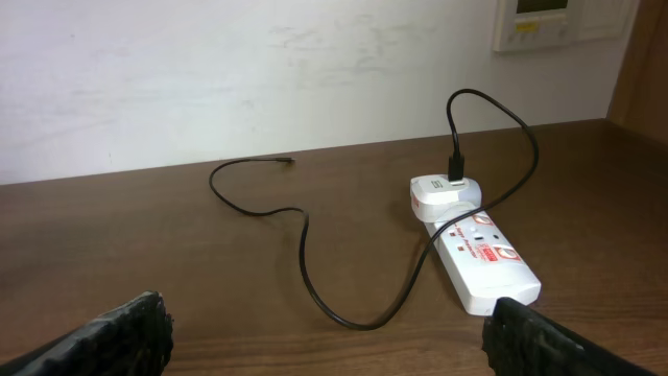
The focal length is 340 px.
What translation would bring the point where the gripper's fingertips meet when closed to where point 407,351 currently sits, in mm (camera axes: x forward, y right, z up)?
(169, 60, -94)

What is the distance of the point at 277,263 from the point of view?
0.367 metres

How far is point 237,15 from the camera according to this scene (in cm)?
51.4

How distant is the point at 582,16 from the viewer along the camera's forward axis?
0.540 meters

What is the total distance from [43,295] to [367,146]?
1.618 feet

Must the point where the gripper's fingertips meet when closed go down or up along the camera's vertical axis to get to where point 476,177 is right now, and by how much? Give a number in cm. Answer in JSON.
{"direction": "up", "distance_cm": 4.9}

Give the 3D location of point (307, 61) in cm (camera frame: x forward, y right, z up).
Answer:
(55.4, -3.9, 20.6)

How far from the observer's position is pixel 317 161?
0.584 m

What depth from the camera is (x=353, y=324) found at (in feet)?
0.937

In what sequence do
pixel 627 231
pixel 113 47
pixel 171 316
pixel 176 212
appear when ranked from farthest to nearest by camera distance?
pixel 113 47
pixel 176 212
pixel 627 231
pixel 171 316

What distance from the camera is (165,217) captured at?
18.52 inches

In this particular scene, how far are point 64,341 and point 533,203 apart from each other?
0.470 metres

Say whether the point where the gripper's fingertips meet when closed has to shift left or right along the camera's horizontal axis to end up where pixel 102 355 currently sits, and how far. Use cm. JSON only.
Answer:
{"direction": "left", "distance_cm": 4.7}

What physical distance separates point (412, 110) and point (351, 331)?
1.417ft

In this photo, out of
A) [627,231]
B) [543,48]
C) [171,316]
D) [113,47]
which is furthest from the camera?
[543,48]

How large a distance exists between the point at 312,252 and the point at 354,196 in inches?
4.81

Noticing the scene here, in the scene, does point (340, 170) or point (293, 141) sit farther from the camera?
point (293, 141)

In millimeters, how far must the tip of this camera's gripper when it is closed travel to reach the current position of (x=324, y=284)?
247

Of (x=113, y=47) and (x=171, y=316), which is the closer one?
(x=171, y=316)

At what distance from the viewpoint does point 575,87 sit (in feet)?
1.985

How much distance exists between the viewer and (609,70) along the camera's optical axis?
594 mm

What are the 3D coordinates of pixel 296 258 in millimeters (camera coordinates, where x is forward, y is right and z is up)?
(373, -37, -79)

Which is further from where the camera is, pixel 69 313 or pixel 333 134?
pixel 333 134

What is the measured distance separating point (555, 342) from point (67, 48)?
0.685 metres

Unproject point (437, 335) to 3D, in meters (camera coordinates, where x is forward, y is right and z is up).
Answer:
(0.274, 0.087, -0.121)

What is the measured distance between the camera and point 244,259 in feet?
1.243

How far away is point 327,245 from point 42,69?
53.8 centimetres
